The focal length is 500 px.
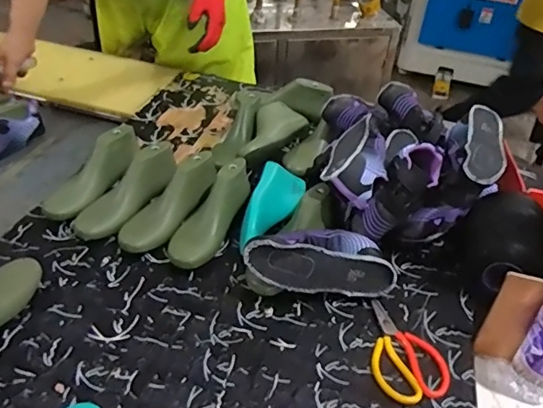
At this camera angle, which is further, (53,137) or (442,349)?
(53,137)

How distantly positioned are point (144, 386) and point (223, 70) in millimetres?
913

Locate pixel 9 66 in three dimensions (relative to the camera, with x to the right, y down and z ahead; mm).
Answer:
(-579, -306, 1106)

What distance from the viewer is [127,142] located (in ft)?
3.148

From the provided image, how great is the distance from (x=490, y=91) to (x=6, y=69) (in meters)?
1.870

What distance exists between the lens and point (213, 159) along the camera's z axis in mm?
928

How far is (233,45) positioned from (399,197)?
71.8 centimetres

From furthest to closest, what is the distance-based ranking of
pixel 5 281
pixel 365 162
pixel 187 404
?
pixel 365 162, pixel 5 281, pixel 187 404

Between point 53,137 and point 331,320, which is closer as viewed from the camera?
point 331,320

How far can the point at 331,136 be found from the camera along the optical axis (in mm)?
1030

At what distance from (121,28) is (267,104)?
512 millimetres

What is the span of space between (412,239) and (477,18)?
7.252ft

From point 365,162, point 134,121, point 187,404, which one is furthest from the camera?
point 134,121

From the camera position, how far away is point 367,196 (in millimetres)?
813

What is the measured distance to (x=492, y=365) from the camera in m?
0.754

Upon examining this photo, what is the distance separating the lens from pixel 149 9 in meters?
1.246

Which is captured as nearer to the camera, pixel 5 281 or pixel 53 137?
pixel 5 281

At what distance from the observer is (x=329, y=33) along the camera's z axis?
1.966m

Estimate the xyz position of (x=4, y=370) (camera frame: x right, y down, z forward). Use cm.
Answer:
(-34.8, 21.4, 68.1)

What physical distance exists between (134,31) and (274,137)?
585mm

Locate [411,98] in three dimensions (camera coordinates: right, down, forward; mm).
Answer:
(275, -208, 971)

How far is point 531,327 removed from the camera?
67.6 centimetres

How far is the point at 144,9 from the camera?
126.0 centimetres
